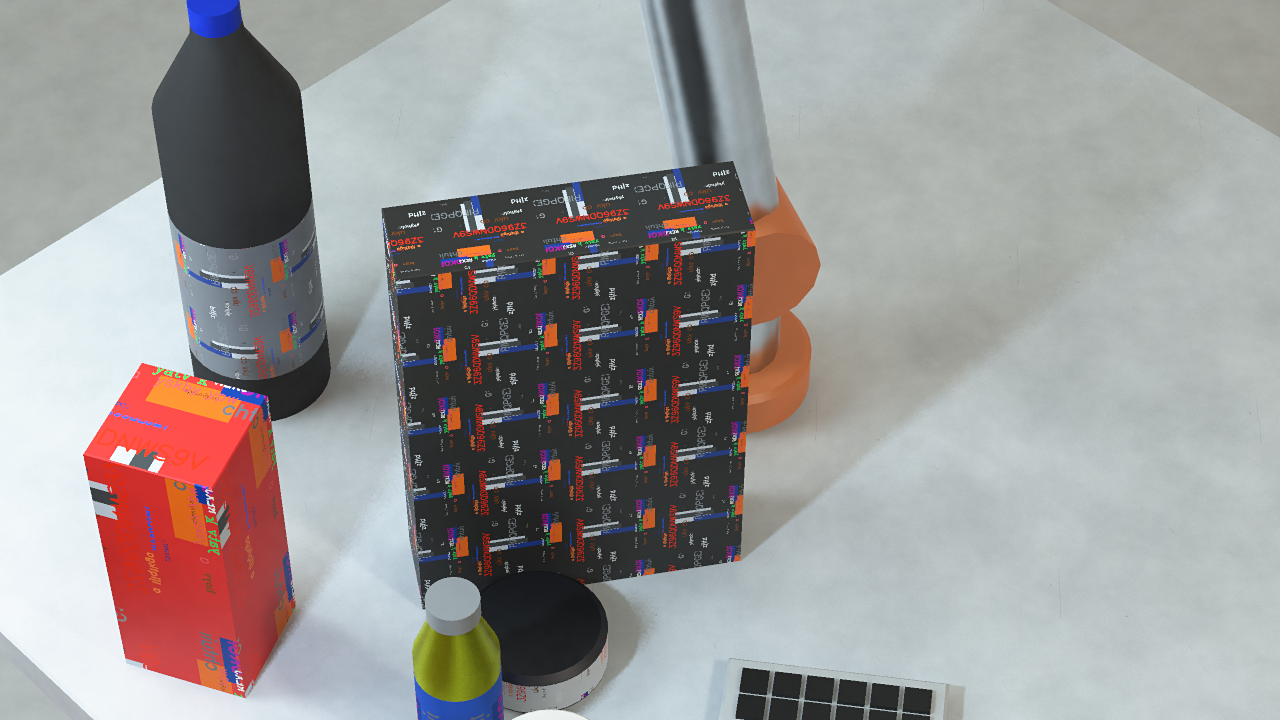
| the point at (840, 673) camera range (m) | 1.7 |
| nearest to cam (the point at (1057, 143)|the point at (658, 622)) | point at (658, 622) |
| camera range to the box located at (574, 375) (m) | 1.6 |
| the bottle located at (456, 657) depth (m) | 1.5 |
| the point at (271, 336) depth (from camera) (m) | 1.8 |
